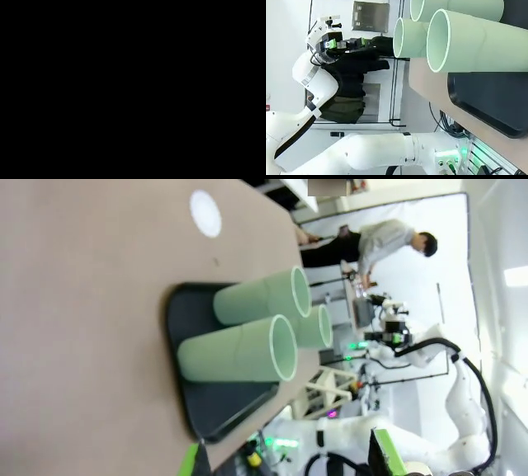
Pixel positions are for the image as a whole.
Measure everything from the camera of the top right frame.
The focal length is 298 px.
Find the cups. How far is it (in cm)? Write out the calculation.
Position in the image: (483, 44)
Edges: (484, 19), (484, 72)
Size in the image = 72 − 19 = 53 px
True size ≈ 7.4 cm
Distance from the camera = focal length × true size / size in the image = 298 × 7.4 / 53 = 41.6 cm
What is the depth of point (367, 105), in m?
4.372
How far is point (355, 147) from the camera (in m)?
0.854
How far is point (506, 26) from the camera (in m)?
0.410
